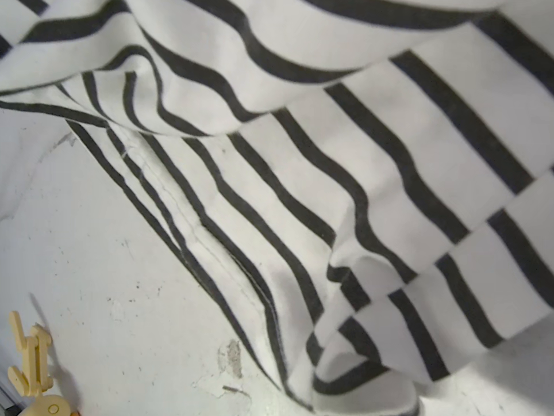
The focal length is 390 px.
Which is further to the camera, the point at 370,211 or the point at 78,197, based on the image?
the point at 78,197

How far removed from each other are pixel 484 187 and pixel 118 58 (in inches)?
4.86

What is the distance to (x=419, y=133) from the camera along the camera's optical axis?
0.343ft

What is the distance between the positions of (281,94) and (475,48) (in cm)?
5.1

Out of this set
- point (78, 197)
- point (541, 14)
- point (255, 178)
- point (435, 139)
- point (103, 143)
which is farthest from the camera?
point (78, 197)

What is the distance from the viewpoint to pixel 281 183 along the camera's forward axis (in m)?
0.142

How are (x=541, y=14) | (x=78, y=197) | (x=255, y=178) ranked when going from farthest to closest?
(x=78, y=197) > (x=255, y=178) > (x=541, y=14)

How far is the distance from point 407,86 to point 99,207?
0.192 metres

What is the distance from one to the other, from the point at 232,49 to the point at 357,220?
0.059m

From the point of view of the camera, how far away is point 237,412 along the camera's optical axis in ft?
0.604

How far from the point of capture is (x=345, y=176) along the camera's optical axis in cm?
12.3

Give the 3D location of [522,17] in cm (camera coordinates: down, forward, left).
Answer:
(-4.1, 8.4, -5.6)

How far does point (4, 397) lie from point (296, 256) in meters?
0.499

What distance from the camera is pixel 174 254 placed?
19.8 cm

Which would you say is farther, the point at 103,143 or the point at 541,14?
the point at 103,143

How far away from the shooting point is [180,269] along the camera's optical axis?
196mm

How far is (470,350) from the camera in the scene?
9.4 centimetres

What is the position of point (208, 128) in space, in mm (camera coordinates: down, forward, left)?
(-23, 132, 20)

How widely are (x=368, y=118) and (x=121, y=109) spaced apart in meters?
0.093

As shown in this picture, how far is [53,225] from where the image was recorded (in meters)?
0.289

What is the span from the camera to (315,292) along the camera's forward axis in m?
0.138

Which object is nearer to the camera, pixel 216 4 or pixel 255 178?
pixel 216 4

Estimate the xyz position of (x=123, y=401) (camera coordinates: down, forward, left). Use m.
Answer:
(0.120, 0.268, 0.099)
